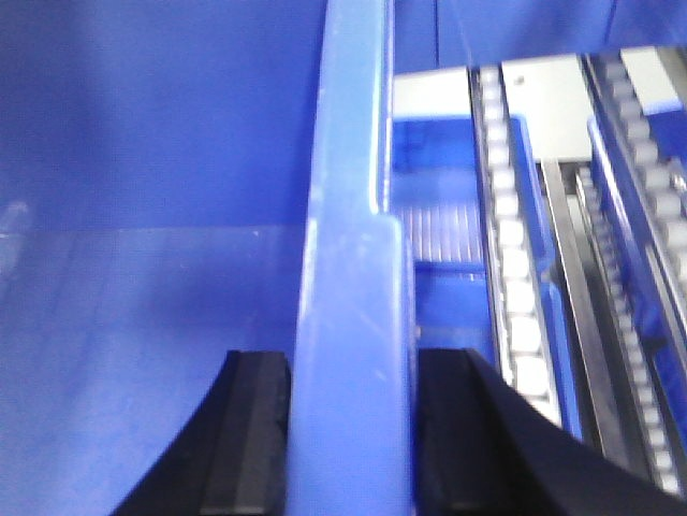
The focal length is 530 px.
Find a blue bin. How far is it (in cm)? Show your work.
Pixel: (349, 246)
Endpoints: (304, 257), (411, 259)
Apparent span = √((411 - 304)² + (259 - 257)²) = 107 px
Real span ≈ 2.2 cm
Depth = focal length · real span / apparent span = 530 · 2.2 / 107 = 10.9 cm
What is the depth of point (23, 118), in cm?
25.1
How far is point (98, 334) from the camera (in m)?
0.296
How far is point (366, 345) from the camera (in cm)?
9.6
